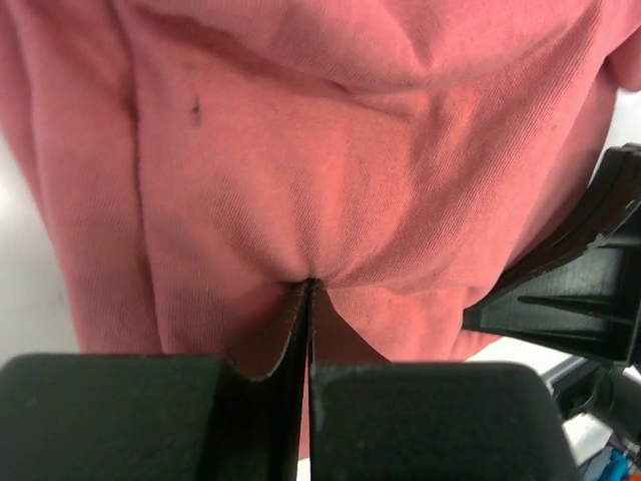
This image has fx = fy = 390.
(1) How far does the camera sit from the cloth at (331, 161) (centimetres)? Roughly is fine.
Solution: About 13 centimetres.
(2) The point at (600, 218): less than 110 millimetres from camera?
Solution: no
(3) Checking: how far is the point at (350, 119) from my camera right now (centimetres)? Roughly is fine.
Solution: 13 centimetres from the camera.
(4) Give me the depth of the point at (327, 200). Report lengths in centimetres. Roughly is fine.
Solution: Around 13 centimetres.
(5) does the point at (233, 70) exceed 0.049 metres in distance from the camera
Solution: yes
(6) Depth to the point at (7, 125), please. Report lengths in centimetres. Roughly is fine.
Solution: The point at (7, 125) sits about 9 centimetres away.
